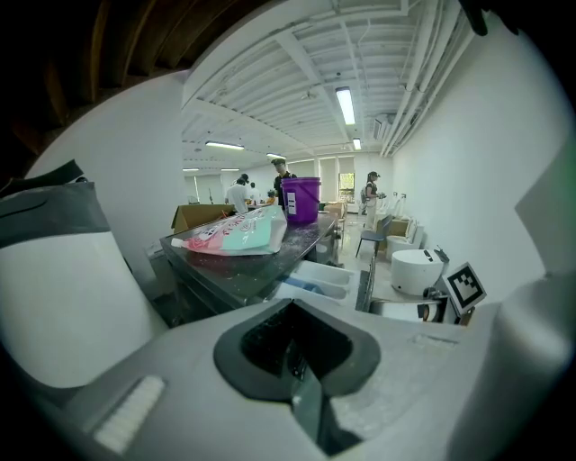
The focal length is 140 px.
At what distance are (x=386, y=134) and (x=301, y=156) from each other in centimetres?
288.9

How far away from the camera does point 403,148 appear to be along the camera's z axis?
268.5cm

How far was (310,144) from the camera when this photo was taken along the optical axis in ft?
14.072

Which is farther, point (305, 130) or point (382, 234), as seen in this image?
point (305, 130)

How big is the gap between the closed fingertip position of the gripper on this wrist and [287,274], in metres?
0.125

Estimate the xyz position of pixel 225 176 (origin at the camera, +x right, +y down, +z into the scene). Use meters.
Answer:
(-2.223, -1.890, 4.280)

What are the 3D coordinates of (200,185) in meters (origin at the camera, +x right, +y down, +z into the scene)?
(-2.849, -1.451, 3.770)

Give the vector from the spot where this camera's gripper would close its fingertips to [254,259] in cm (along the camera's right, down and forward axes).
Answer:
(-7.5, 0.1, 14.1)

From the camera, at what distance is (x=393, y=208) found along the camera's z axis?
126.41 inches

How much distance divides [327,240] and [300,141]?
15.055 feet

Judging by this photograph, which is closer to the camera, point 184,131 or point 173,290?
point 173,290

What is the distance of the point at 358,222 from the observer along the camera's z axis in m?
4.030

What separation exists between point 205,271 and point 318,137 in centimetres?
456.2

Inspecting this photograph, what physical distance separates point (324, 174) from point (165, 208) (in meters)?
4.645

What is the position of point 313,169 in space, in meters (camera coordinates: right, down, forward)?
(0.862, -2.207, 4.578)

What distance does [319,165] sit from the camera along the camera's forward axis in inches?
175.07

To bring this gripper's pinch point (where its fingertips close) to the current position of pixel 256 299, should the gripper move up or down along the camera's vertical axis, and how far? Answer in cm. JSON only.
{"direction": "down", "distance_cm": 3.8}

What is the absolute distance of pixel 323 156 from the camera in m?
4.352

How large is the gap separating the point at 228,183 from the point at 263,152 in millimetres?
1602

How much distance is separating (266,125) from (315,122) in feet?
3.720

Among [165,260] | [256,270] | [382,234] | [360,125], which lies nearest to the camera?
[256,270]

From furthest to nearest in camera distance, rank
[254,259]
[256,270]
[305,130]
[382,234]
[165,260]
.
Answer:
[305,130] > [382,234] > [165,260] > [254,259] > [256,270]

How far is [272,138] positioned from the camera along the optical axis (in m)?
3.451

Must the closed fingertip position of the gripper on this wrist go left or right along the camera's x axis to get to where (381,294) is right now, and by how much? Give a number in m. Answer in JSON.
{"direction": "right", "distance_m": 1.105}

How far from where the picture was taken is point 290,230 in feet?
1.373

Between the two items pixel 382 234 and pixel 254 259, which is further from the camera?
pixel 382 234

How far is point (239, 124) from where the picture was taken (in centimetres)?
246.0
